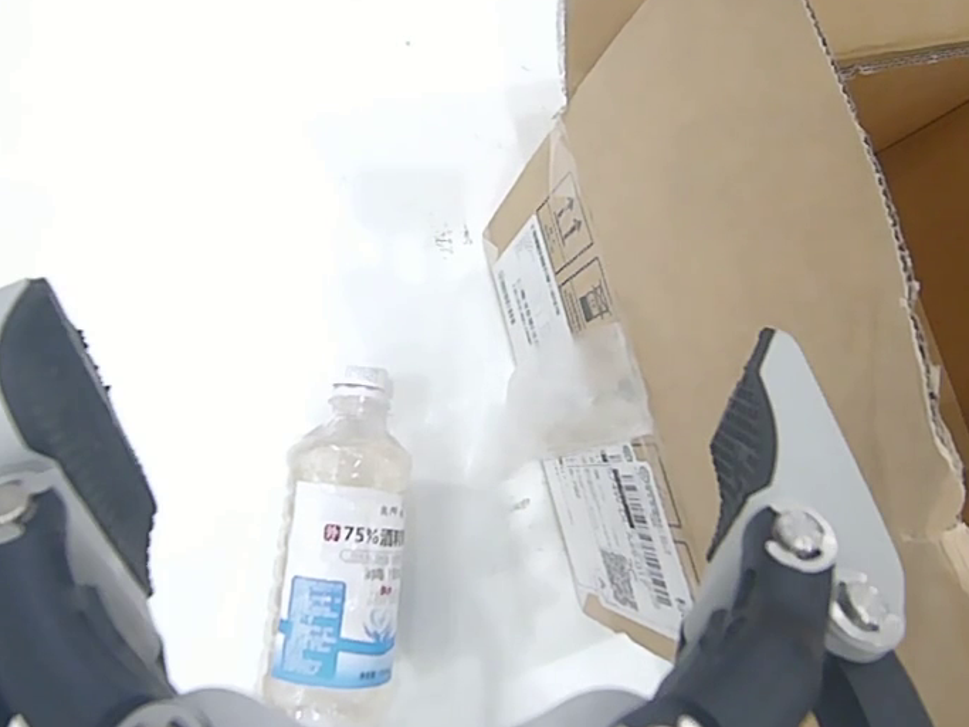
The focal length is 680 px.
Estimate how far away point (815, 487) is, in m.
0.09
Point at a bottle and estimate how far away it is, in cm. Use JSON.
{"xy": [331, 638], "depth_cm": 30.5}
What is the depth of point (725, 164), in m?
0.18
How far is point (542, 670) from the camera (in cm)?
37.5
